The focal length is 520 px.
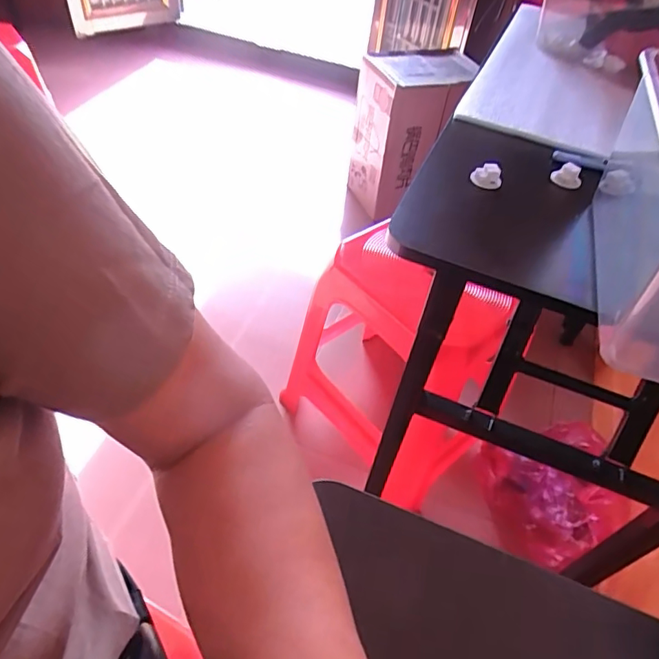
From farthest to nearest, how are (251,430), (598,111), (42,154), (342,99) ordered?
1. (342,99)
2. (598,111)
3. (251,430)
4. (42,154)

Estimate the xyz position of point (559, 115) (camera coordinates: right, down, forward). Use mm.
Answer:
(316, -295, 712)

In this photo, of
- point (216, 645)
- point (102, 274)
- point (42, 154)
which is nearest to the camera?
point (42, 154)

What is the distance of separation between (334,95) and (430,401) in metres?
1.864

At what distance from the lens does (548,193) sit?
0.598m

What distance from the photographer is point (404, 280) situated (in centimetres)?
87.3

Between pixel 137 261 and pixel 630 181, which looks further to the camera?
pixel 630 181

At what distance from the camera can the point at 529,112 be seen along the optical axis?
0.700 m

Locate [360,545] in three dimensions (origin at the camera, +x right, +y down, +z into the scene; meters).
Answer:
(0.018, 0.123, 0.294)

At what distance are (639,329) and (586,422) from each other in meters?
0.853

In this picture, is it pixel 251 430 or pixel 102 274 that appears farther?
pixel 251 430

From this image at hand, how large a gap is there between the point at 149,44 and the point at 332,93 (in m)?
0.835

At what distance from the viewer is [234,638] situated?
21.4 centimetres

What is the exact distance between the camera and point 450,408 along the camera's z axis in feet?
2.138

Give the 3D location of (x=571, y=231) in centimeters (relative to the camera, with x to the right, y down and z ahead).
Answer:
(26.3, -10.6, 56.3)

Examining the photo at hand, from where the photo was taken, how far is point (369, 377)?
1225 millimetres

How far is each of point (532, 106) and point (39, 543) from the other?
74.3 cm

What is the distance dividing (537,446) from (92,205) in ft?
1.931

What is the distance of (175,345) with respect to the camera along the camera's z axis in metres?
0.227

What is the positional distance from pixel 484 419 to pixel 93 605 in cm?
46.4

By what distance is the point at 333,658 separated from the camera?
0.207m

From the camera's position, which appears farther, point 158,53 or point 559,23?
point 158,53

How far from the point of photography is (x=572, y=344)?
4.703 feet
